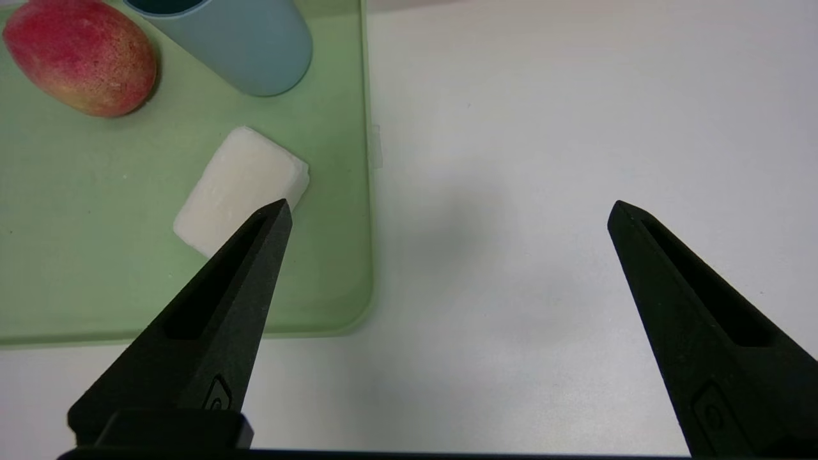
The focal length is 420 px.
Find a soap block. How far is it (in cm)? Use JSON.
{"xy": [254, 174], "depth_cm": 26.6}
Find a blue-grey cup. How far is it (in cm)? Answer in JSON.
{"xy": [245, 36], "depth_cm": 22.7}
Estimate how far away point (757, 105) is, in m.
0.26
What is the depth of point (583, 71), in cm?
27.5
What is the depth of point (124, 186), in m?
0.31
